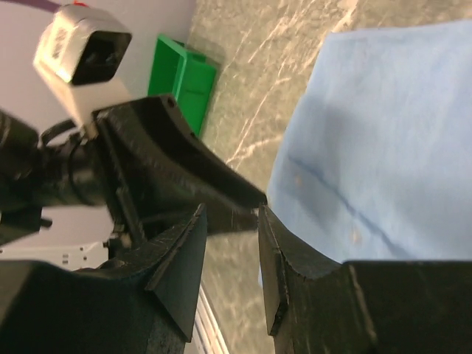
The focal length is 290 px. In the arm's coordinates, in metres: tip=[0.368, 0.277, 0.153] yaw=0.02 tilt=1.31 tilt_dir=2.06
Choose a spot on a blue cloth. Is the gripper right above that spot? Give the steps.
Blue cloth: at (371, 184)
Going straight down, the gripper lands at: (376, 215)
Gap right in the picture: about -0.005 m
Gap up in the picture: about 0.023 m
Picture right, in the arm's axes = (cos(yaw), sin(yaw)) = (cos(0.02), sin(0.02)) = (1.000, 0.020)
Picture up, in the arm's axes = (-sin(yaw), cos(yaw)) = (-0.020, 1.000)
Move = gap right * picture right + gap up * picture up = -0.005 * (1.000, 0.020) + 0.023 * (-0.020, 1.000) = (-0.005, 0.023) m
Target = tip + move = (0.368, 0.277) + (-0.005, 0.023) = (0.363, 0.300) m
Distance to move = sqrt((-0.005)^2 + 0.023^2) = 0.024 m
Lined up (within 0.02 m)? 0.024 >= 0.02, so no
